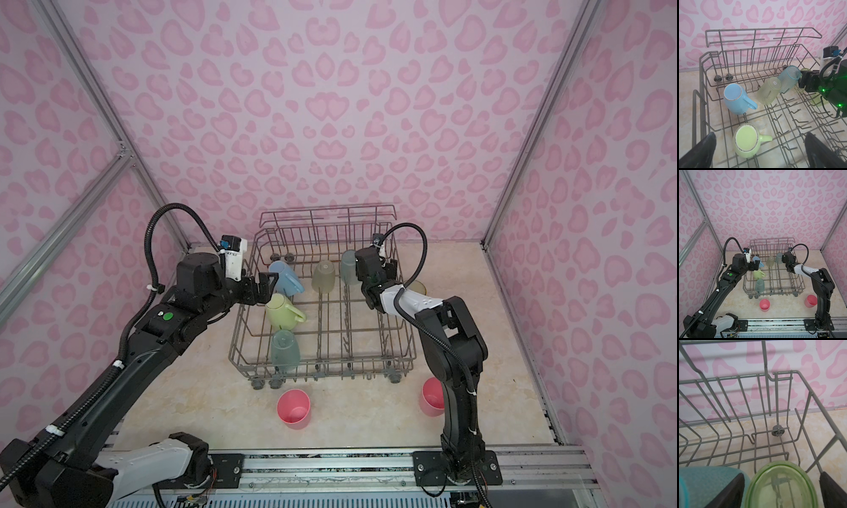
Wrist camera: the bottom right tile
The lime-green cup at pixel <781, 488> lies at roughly 8.4 cm from the camera.
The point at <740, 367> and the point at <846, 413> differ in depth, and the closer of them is the point at <740, 367>.
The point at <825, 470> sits 19.6 cm from the camera.
